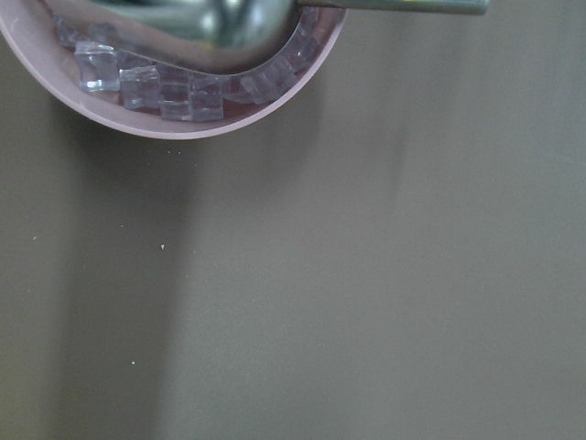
[request] Give me the depth of pixel column 564, row 412. Use millimetres. Just the number.
[reply] 368
[request] Depth of pixel column 428, row 415 from the viewer? Use millimetres. Just the number.
[reply] 363
[request] What's the camera's distance to pixel column 511, row 216? Use millimetres. Just the number.
[reply] 348
[request] camera to pixel column 330, row 188 distance pls
Use millimetres. Just the number.
[reply] 338
[request] I'd like the distance from the camera to pixel column 211, row 161. Use millimetres. Just the number.
[reply] 331
[request] Any idea how far pixel column 505, row 263 is from pixel column 330, row 188? Use millimetres. Just the number.
[reply] 160
